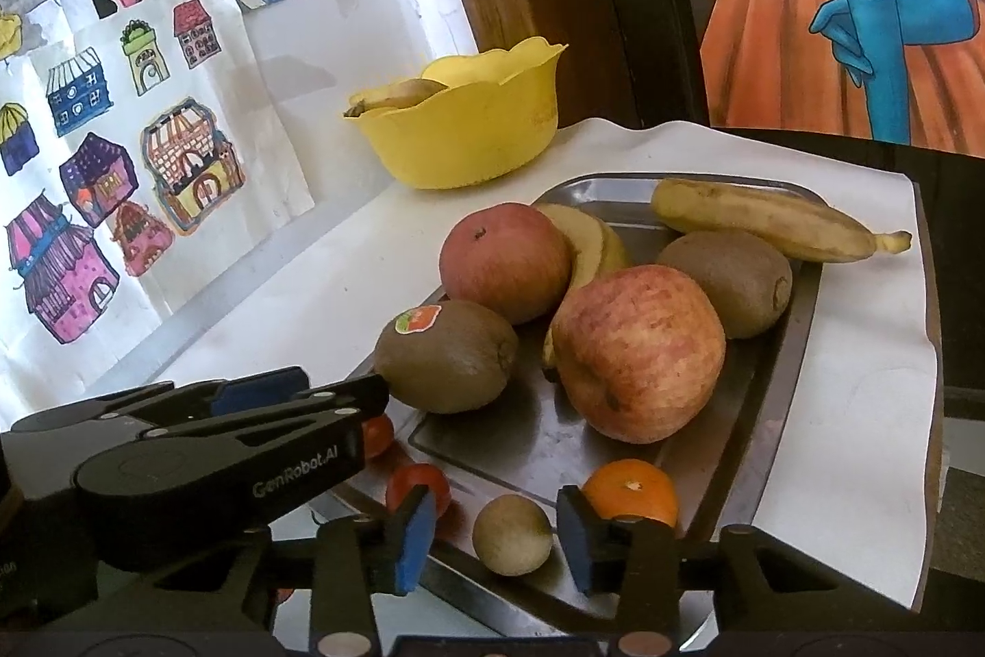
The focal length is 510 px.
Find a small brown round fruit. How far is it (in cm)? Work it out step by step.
Pixel: (512, 535)
Endpoints: (493, 499), (530, 572)
Size in pixels = sqrt((530 - 493)^2 + (572 - 499)^2) = 82 px
Actual size ≈ 2.8 cm
Depth = focal length * actual size / size in pixels = 510 * 2.8 / 82 = 17.4 cm
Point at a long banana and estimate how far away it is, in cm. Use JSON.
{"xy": [775, 222], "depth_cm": 20.3}
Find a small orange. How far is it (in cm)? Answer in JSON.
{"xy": [631, 494], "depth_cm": 15.5}
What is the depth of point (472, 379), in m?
0.212
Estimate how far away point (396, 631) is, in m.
0.170
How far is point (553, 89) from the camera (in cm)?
39.2
